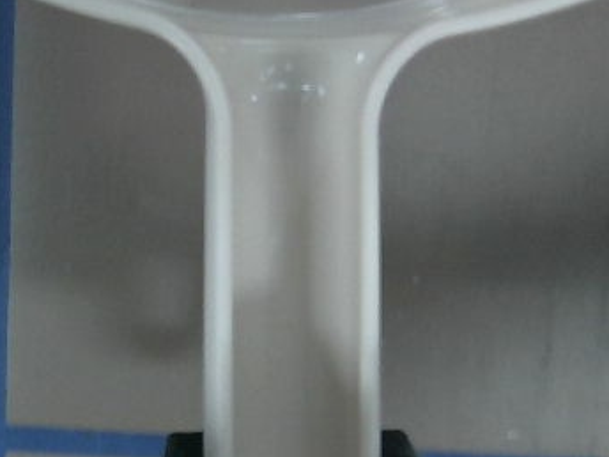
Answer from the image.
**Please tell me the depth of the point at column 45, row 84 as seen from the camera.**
The estimated depth of the point at column 45, row 84 from the camera is 10.3 inches.

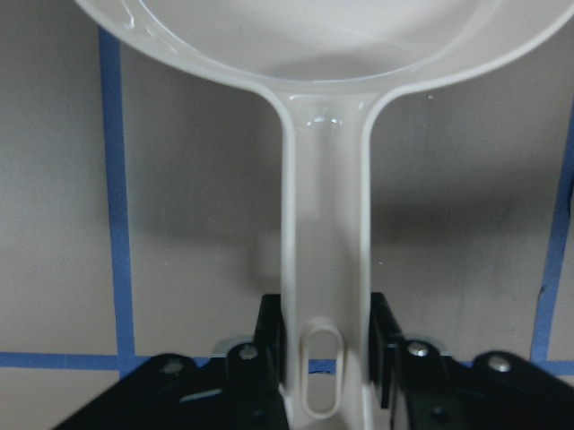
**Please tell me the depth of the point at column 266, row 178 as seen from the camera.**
The estimated depth of the point at column 266, row 178 from the camera is 8.6 inches.

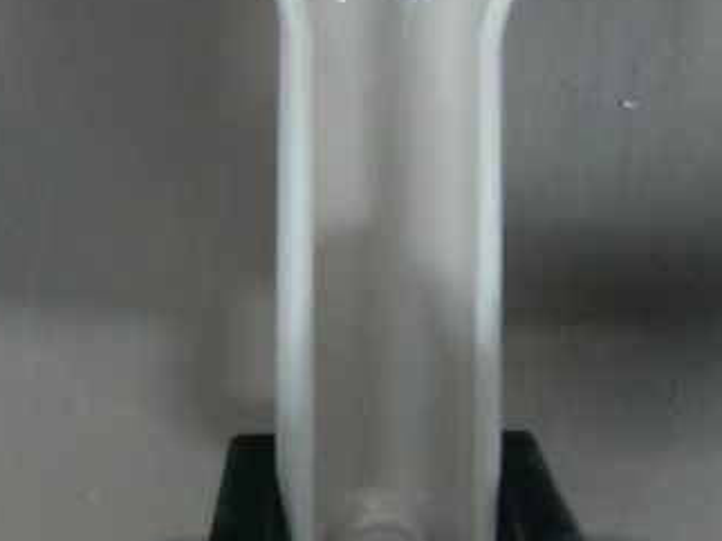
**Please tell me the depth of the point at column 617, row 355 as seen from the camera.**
The estimated depth of the point at column 617, row 355 from the camera is 9.0 inches.

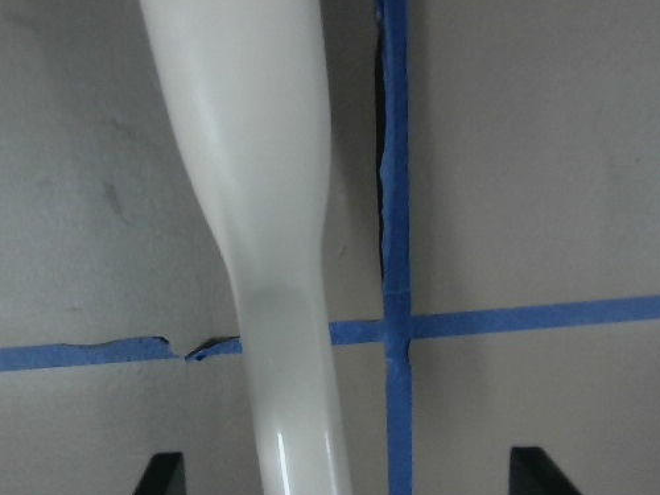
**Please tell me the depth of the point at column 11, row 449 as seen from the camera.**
The estimated depth of the point at column 11, row 449 from the camera is 9.4 inches.

